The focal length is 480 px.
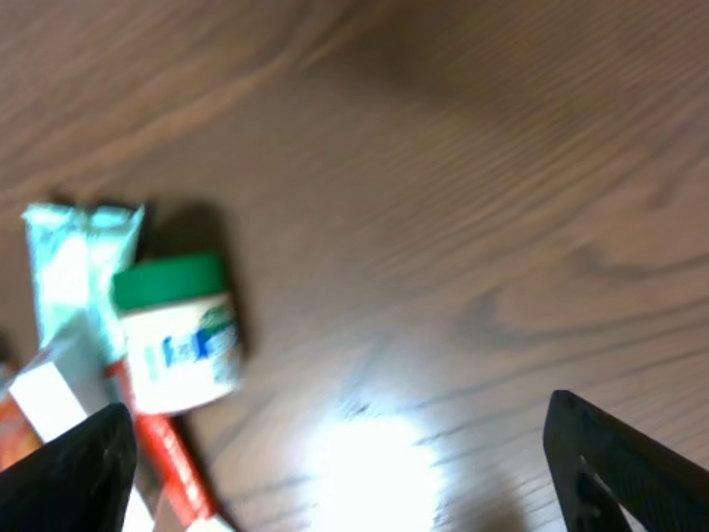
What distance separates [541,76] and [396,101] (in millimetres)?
87

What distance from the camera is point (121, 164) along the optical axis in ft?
1.063

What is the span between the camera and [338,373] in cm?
31.5

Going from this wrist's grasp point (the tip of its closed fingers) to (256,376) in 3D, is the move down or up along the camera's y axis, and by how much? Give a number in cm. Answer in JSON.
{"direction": "down", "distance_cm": 4.0}

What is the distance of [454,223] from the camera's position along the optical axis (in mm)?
302

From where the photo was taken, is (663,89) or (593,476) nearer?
(593,476)

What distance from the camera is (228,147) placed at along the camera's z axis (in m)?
0.315

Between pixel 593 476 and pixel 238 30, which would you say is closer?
pixel 593 476

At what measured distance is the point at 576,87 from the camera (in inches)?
11.45

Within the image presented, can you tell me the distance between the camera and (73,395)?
26.6 centimetres

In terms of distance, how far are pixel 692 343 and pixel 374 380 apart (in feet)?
0.621

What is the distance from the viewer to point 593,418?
0.082 meters

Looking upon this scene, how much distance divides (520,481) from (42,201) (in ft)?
1.235

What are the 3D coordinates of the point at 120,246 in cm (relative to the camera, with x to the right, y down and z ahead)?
(-14.7, -1.3, 29.3)

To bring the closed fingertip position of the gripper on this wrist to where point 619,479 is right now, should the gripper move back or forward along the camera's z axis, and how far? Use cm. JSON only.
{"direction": "back", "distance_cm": 2.1}

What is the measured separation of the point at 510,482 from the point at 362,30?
11.81 inches

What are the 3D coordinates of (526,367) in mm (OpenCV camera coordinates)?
(106, 63, 302)

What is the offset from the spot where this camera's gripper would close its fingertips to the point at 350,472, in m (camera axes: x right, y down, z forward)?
(0.002, 0.102, 0.222)

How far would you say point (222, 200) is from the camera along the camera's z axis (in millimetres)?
317

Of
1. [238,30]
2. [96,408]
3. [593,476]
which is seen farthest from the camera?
[238,30]

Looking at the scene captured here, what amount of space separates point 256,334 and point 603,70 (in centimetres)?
26.9

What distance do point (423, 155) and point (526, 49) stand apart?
8.7cm

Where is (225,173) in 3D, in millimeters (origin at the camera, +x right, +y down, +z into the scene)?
(-87, -62, 316)

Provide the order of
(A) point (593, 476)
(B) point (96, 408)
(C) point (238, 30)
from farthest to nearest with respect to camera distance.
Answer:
(C) point (238, 30), (B) point (96, 408), (A) point (593, 476)

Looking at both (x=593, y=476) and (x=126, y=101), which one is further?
(x=126, y=101)

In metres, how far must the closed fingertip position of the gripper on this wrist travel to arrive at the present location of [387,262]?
0.218

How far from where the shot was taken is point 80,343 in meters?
0.292
